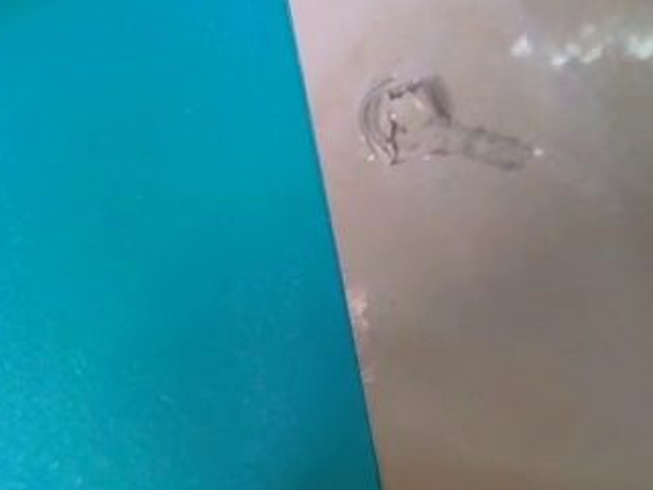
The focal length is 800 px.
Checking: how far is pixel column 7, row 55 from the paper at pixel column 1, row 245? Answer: distance from pixel column 7, row 55 to the paper at pixel column 1, row 245 is roughly 2.2 cm
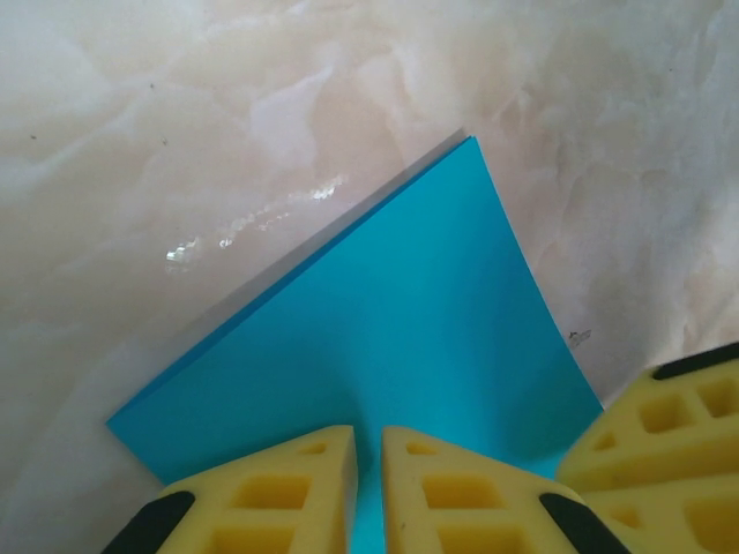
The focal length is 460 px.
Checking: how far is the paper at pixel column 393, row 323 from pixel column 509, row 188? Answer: distance from the paper at pixel column 393, row 323 to pixel column 509, row 188 is roughly 5.1 cm
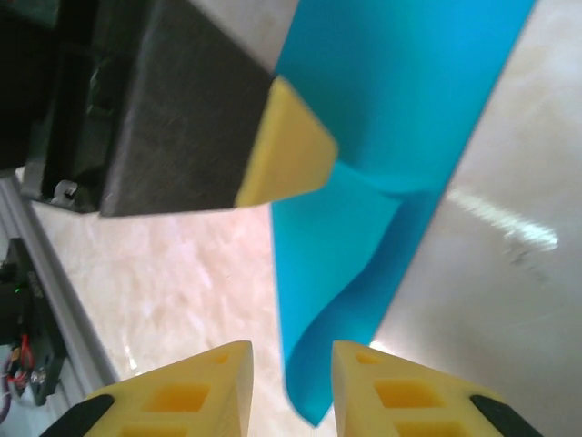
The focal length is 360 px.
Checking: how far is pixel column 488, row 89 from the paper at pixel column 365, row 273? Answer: distance from pixel column 488, row 89 to the paper at pixel column 365, row 273 is roughly 7.0 cm
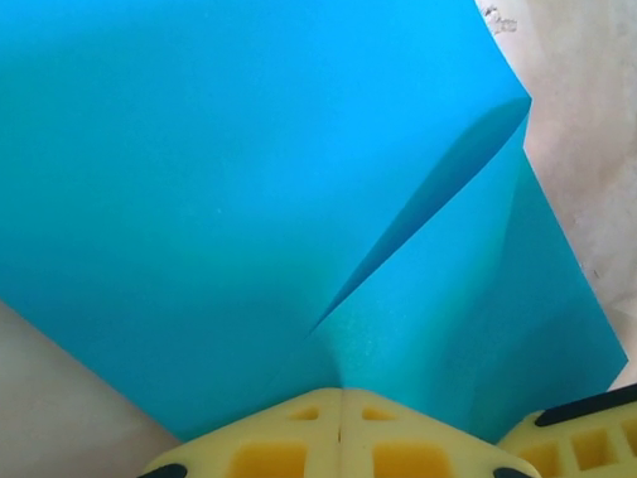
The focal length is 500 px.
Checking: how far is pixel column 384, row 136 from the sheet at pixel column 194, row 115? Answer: distance from pixel column 384, row 136 to the sheet at pixel column 194, row 115 is roughly 3.6 cm
